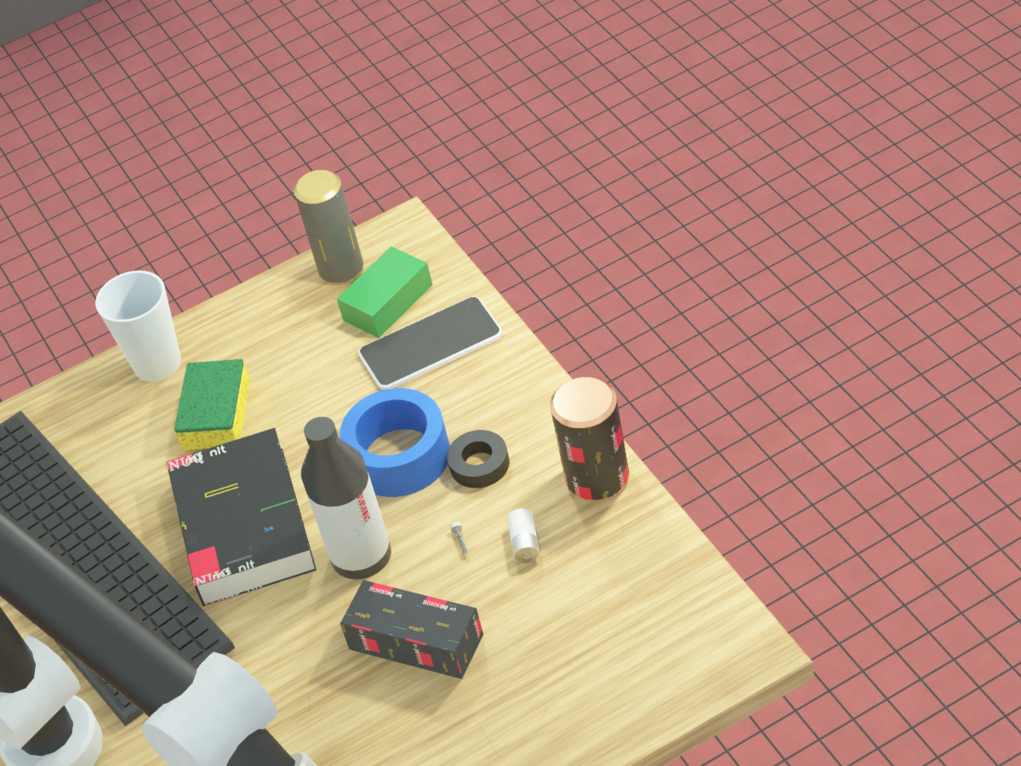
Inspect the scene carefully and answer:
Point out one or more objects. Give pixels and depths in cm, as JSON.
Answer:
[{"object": "bottle", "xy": [344, 503], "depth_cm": 204.9}]

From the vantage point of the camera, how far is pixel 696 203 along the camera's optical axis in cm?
337.2

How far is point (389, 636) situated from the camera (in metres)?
2.028

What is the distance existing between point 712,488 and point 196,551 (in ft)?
3.381

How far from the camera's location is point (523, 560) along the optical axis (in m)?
2.113

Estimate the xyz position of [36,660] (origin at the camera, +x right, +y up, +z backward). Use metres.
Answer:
(-0.436, -0.255, -1.957)

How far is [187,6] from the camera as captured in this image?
3.924 metres

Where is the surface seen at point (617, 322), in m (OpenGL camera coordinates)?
(0.162, 0.092, -3.226)

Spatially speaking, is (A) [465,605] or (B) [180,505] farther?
(B) [180,505]

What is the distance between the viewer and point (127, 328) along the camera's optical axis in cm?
228.6

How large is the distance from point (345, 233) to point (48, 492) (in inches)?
17.01

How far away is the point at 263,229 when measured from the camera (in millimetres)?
3485

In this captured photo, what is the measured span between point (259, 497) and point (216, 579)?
106 mm

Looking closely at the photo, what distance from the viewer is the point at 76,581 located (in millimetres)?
1673

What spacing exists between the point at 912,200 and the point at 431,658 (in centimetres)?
155.5

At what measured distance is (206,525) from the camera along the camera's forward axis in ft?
7.112

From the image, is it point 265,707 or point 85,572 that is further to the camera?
point 85,572

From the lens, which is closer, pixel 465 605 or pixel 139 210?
pixel 465 605
